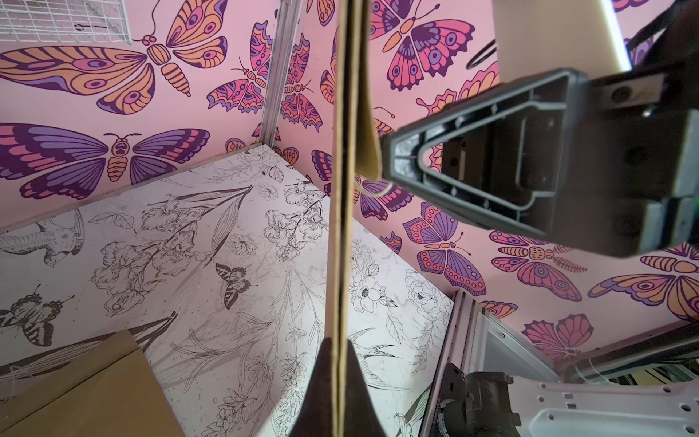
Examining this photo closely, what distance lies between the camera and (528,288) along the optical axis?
570mm

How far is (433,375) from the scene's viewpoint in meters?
0.497

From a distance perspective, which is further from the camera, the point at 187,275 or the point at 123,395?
the point at 187,275

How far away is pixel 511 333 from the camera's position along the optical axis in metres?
0.631

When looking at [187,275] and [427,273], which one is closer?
[187,275]

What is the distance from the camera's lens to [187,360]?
37.4 centimetres

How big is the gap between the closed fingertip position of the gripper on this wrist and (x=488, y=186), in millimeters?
100

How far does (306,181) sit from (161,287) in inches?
17.22

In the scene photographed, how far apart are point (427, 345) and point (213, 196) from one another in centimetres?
58.0

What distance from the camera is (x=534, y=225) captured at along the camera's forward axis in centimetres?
10.9

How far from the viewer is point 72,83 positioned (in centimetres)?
38.0

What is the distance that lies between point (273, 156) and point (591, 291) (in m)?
0.833

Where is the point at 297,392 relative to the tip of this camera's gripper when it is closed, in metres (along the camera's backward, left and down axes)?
(-0.302, 0.065, 0.220)

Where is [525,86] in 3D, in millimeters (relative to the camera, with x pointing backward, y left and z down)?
(-96, -74, -47)

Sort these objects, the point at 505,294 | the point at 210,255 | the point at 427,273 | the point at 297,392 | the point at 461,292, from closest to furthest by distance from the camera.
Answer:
the point at 297,392 → the point at 210,255 → the point at 505,294 → the point at 461,292 → the point at 427,273

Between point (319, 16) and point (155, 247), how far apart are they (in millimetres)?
590

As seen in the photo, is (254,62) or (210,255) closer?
(210,255)

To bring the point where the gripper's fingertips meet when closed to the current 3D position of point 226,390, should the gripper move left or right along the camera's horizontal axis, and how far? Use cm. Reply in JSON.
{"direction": "left", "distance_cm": 16.6}

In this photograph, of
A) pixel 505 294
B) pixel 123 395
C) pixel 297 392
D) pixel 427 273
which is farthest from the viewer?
pixel 427 273

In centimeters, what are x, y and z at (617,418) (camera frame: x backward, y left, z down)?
(-28.0, -31.9, 21.8)

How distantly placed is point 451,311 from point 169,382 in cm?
59.3

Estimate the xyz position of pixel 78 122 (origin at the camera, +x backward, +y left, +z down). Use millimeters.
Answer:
(-413, 437, -145)

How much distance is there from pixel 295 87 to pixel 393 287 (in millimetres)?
575

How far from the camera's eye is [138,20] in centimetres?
40.1

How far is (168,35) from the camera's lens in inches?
17.55

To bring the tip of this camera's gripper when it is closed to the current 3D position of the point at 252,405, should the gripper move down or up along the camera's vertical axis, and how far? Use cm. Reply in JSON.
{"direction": "down", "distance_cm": 21.7}

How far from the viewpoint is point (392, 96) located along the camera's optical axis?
56.1 cm
